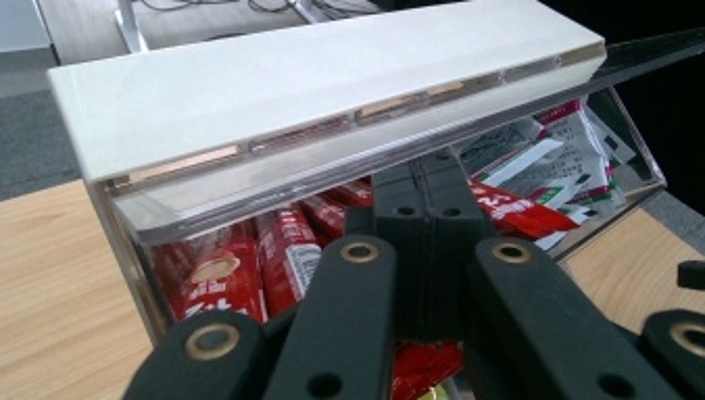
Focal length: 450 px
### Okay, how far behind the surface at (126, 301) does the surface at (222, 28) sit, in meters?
The range offset of the surface at (222, 28) beyond the surface at (126, 301) is 1.562 metres.

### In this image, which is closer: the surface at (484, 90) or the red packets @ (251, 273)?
Between the red packets @ (251, 273) and the surface at (484, 90), the nearer to the camera turns out to be the red packets @ (251, 273).

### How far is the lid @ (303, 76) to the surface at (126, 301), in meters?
The direct distance between the lid @ (303, 76) and the surface at (126, 301) works out to 0.285 metres.

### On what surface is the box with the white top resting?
The box is resting on a light wood-grain surface.

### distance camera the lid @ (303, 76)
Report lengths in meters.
As far as I can tell, the lid @ (303, 76) is 0.184 metres from the camera.

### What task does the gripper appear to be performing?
The gripper appears to be reaching into the box to pick up or place a packet.

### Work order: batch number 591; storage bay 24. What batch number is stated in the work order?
Batch number 591

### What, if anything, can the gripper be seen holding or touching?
Possibly a red packet; contact is unclear.

